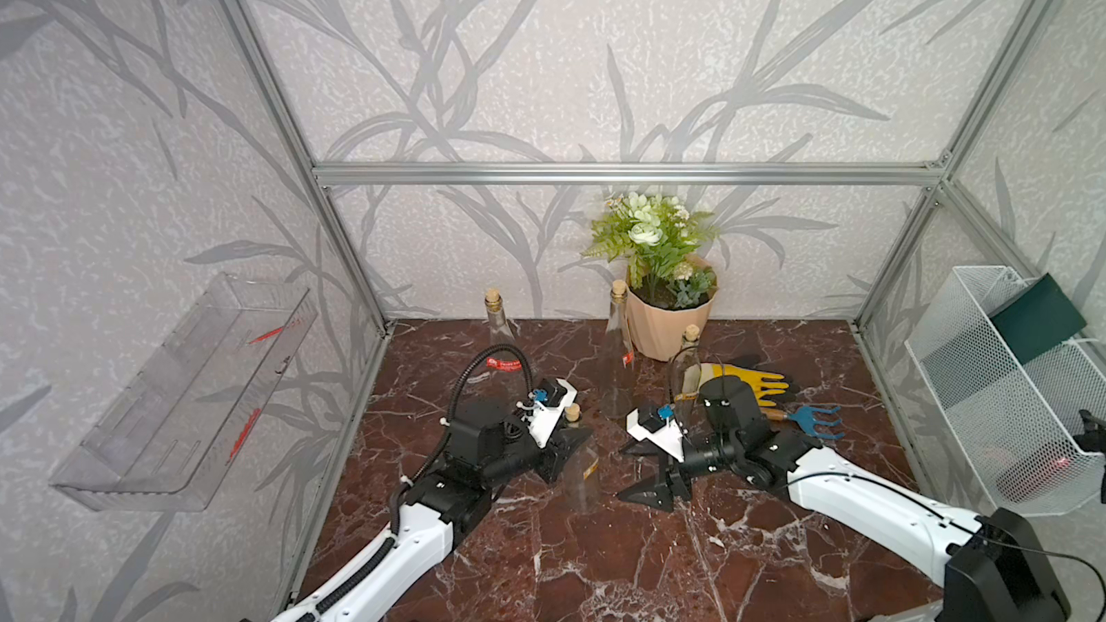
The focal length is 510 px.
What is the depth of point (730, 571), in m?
0.862
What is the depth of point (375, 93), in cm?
87.0
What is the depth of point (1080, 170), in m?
0.720
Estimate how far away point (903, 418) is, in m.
1.112
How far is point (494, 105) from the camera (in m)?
0.890
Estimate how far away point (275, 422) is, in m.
0.894
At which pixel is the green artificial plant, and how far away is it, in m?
(660, 239), 0.963 m
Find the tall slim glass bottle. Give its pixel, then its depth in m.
(617, 361), 0.950 m
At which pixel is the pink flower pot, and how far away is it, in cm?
(657, 332), 105.7 cm
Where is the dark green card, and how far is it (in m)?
(1040, 317), 0.745 m
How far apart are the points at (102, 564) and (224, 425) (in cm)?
20.4
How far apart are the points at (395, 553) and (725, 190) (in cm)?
87.9
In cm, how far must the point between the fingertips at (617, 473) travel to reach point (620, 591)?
23.0
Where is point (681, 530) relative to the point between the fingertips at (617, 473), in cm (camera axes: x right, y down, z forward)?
12.0, 13.6, 15.6
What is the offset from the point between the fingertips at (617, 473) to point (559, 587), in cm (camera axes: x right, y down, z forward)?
-9.3, 21.0, 9.5
